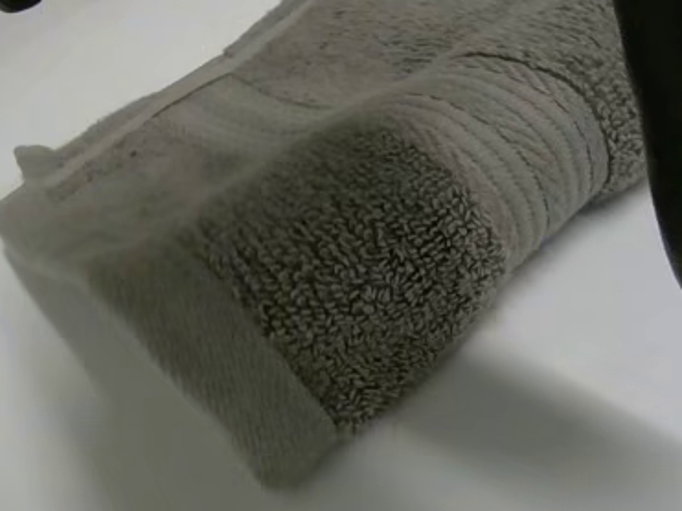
In this image, the depth of the point at (0, 353) is roughly 8.5 in.
The point at (13, 21) is at a depth of 20.2 in.
Seen from the camera, the point at (113, 87) lies further off than the point at (217, 465) by about 7.1 in.
From the look of it, the point at (166, 41) is 14.5 in from the camera.
The Euclidean distance from the point at (217, 465) to the point at (166, 41) measures 10.5 in.
The range from the camera to the point at (96, 445) is 7.0 in.
In this image, the depth of the point at (17, 357) is roughly 8.3 in.
